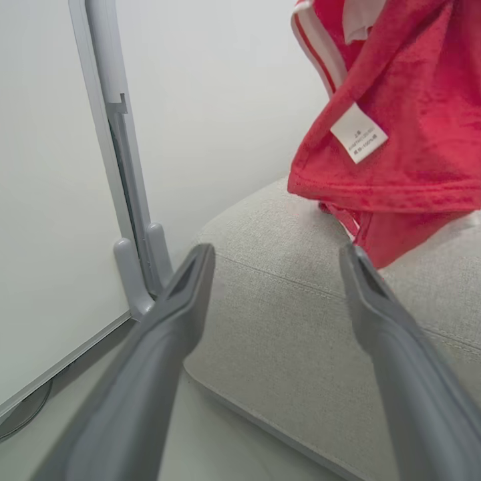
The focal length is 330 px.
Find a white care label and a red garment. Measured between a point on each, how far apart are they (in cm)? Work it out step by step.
White care label: pixel (360, 135), depth ≈ 20.1 cm
Red garment: pixel (452, 75), depth ≈ 18.0 cm
Difference across the image ≈ 5.5 cm
Depth difference = 20.1 - 18.0 = 2.1 cm
Total distance = sqrt(difference across the image^2 + depth difference^2) = sqrt(5.5^2 + 2.1^2) = 5.9 cm
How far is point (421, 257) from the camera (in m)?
0.36
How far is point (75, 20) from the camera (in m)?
0.48
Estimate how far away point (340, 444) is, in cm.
37.1
